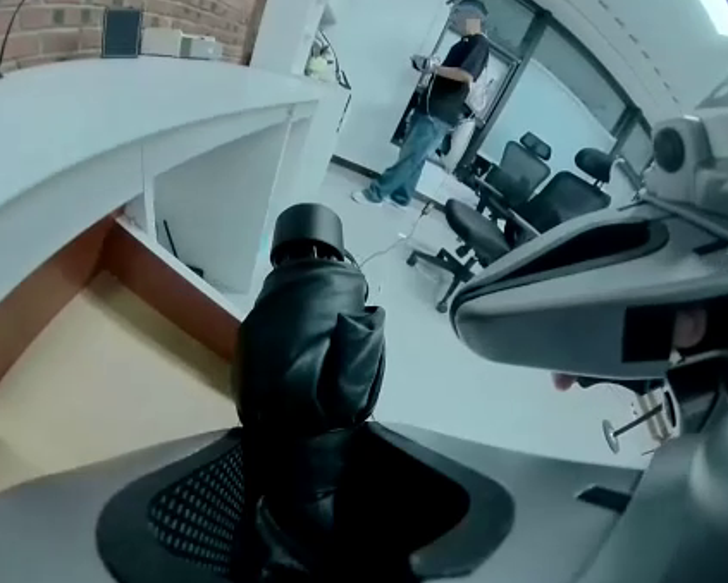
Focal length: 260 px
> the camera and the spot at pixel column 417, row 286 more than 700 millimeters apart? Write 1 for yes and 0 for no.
1
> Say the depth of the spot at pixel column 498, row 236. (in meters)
1.47
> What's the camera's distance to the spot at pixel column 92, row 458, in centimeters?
14
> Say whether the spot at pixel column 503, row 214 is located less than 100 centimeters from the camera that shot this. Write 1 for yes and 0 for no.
0
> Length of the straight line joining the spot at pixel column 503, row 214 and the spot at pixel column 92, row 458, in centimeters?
275
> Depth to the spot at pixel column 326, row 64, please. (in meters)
1.45
